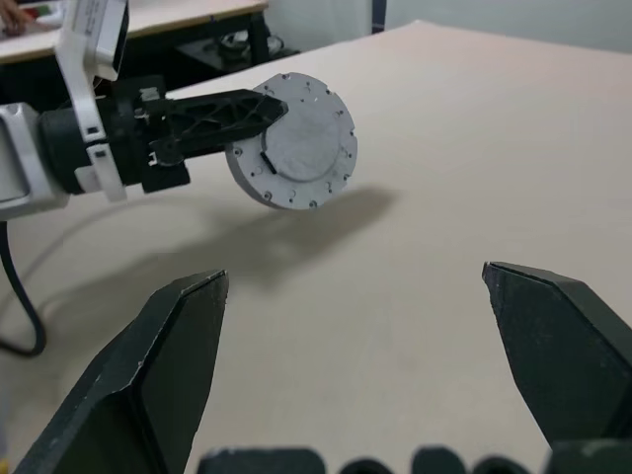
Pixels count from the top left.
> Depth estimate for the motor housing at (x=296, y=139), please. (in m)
0.252 meters or so.
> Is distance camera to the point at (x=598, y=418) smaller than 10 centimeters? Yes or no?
Yes
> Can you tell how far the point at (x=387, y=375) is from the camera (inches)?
Roughly 7.8 inches.
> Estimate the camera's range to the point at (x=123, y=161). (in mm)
I'd say 208 millimeters.
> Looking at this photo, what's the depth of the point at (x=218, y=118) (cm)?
Estimated at 21.8 centimeters.
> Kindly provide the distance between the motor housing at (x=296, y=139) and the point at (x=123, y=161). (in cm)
Around 10.5 centimeters.
